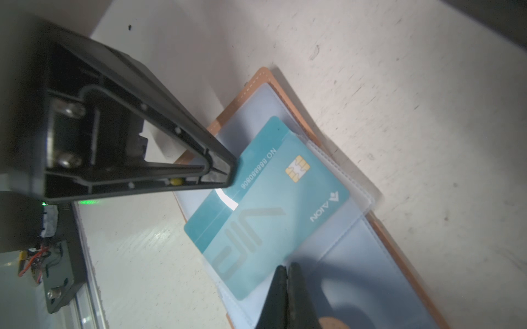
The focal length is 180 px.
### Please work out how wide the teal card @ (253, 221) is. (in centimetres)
4.5 cm

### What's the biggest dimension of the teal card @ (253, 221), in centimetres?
8.0 cm

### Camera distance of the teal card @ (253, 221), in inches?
3.8 in

